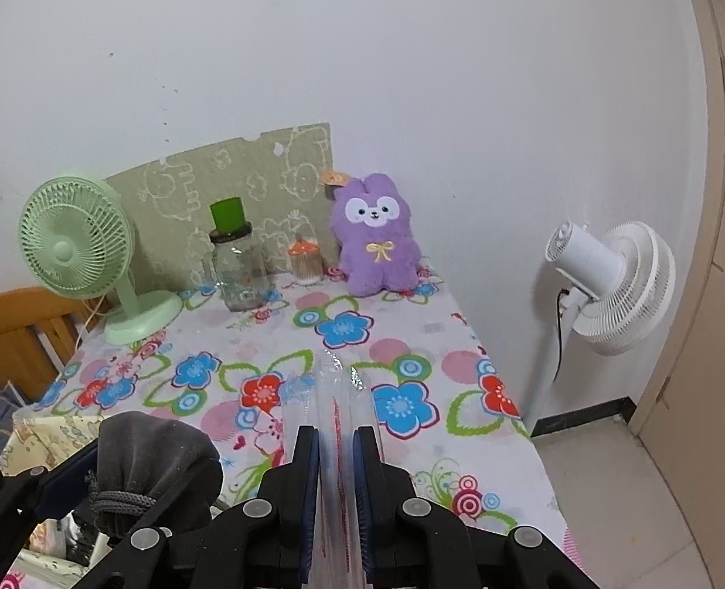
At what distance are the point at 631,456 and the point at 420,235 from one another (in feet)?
3.72

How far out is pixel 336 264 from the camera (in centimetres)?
72.9

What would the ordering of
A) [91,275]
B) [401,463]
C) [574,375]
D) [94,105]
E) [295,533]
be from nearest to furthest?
1. [295,533]
2. [401,463]
3. [91,275]
4. [94,105]
5. [574,375]

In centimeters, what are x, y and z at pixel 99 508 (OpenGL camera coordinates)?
(-9.5, -7.4, -8.7)

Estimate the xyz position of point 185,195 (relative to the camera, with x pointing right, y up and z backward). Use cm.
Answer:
(-33.7, 20.4, -62.8)

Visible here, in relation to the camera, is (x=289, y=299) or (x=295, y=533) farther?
(x=289, y=299)

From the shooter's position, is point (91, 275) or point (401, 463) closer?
point (401, 463)

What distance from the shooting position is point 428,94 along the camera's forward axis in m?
0.59

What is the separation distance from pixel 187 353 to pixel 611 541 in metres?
1.25

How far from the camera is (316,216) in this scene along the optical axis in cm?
68.5

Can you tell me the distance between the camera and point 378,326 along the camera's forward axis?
51.7cm

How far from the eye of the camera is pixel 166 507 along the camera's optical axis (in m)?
0.08

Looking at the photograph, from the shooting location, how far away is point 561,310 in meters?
0.66

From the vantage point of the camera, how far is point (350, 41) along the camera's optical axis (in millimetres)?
534

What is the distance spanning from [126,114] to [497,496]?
82.2 cm

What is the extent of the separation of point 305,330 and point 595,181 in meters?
0.73

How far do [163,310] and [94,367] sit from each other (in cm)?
17.1

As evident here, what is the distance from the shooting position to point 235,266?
0.55 metres

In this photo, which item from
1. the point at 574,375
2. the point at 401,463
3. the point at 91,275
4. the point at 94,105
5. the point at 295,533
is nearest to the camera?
the point at 295,533

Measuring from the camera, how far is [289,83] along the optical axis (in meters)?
0.56

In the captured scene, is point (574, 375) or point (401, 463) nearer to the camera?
point (401, 463)

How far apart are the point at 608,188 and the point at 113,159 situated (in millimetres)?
1084

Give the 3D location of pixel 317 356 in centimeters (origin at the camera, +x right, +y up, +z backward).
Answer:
(-5.8, -8.0, -46.7)
